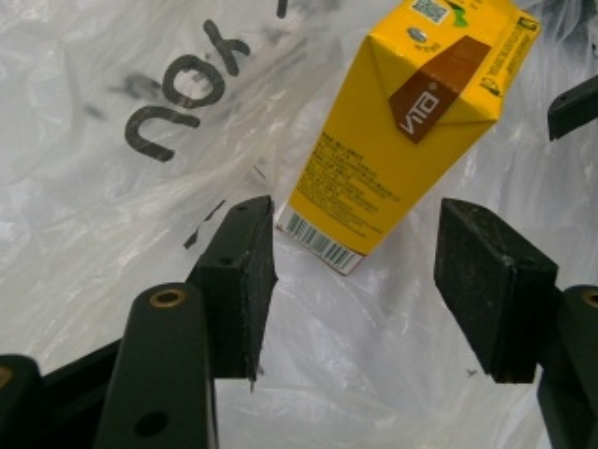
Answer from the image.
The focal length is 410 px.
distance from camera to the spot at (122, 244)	159 mm
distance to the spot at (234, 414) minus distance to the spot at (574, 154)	-128 mm
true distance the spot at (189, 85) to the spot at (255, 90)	34 mm
